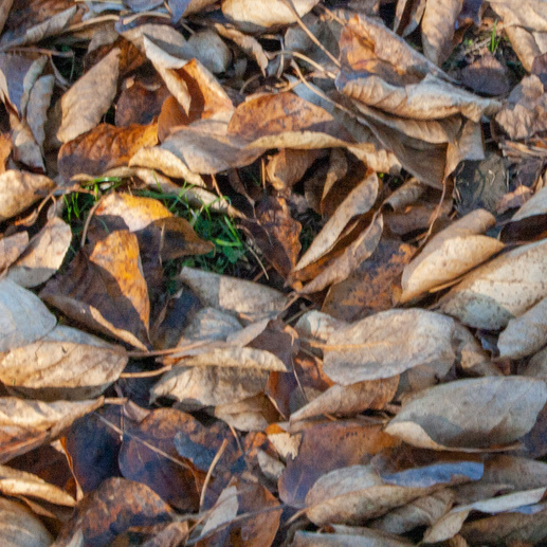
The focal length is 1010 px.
### Is the dry leaf near <470, 414> small enough across to fit a 5 centimeters opening?
yes

### What's the span of the dry leaf near <470, 414> along its longest direction? I need it in centimeters. No need to be exact.
roughly 7 centimeters

